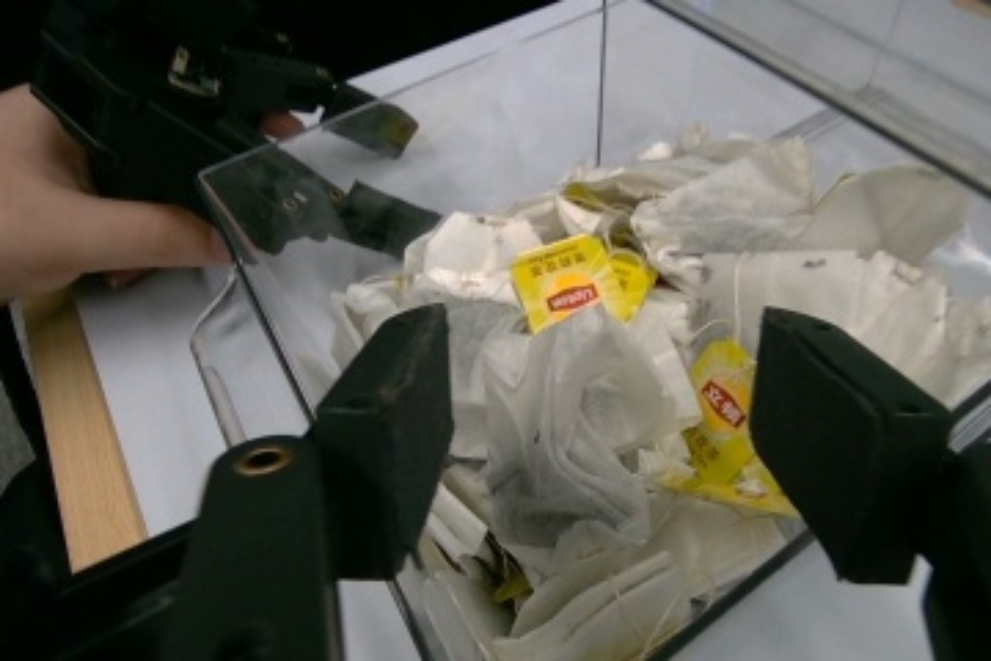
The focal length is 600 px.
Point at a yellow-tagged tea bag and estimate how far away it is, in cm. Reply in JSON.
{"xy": [562, 274], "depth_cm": 17.3}
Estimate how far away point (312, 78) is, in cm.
26.2
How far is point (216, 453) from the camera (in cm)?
20.9
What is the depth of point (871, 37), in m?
0.311
